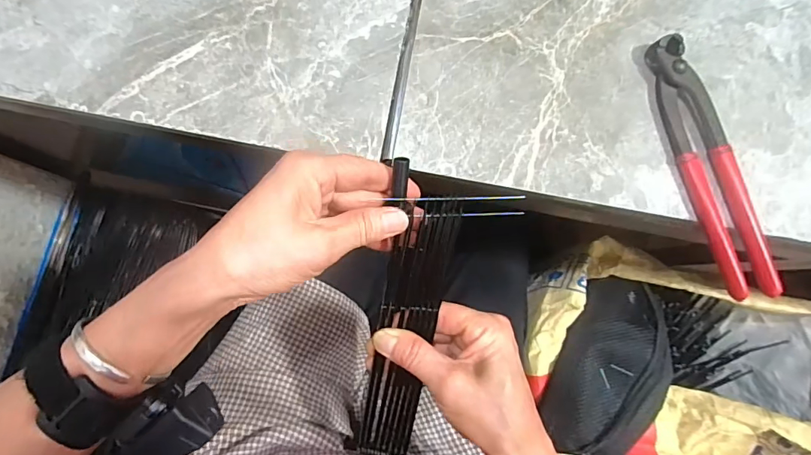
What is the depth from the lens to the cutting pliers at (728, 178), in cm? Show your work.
Edges: (661, 37), (764, 295)
Physical size parallel to the image plane ≈ 20.9 cm
Size in pixels = √((764 − 661)² + (295 − 37)²) = 278 px
Focal length ≈ 440 px
Distance from the camera = focal length × physical size ÷ size in pixels = 440 × 20.9 ÷ 278 = 33.1 cm
